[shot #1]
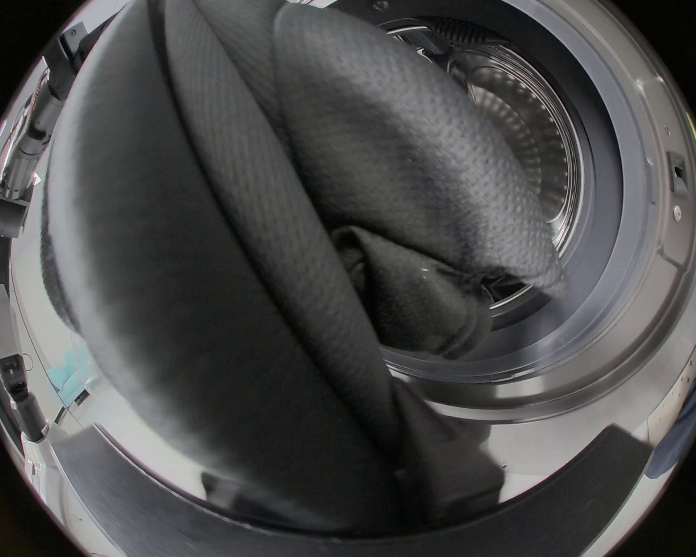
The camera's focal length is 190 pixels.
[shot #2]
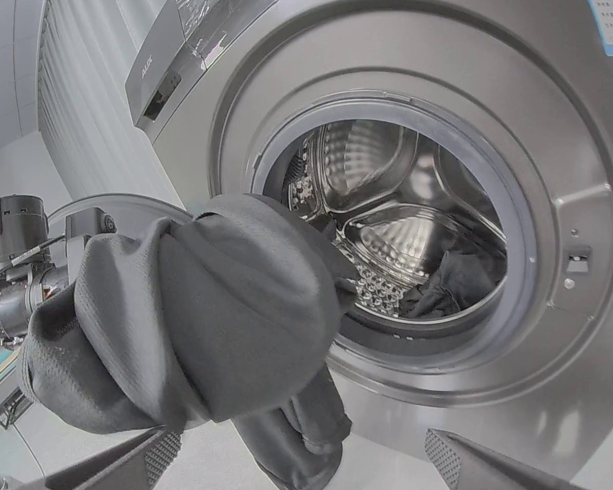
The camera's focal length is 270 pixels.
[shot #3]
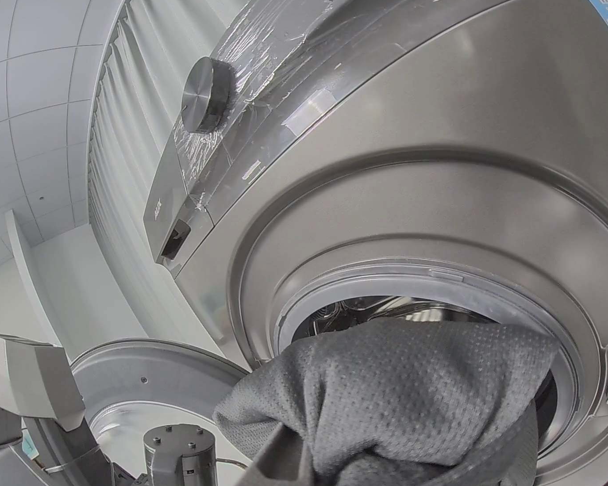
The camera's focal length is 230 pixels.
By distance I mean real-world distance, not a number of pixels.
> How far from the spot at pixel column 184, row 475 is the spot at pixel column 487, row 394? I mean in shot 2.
About 78.8 cm.
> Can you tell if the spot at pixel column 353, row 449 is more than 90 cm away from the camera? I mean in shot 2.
No
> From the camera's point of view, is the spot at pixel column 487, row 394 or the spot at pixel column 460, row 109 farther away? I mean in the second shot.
The spot at pixel column 487, row 394, by depth.
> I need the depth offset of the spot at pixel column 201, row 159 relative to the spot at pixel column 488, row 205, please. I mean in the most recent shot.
The spot at pixel column 201, row 159 is farther by 8.8 cm.
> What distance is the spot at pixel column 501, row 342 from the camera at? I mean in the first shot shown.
Its depth is about 12.5 cm.
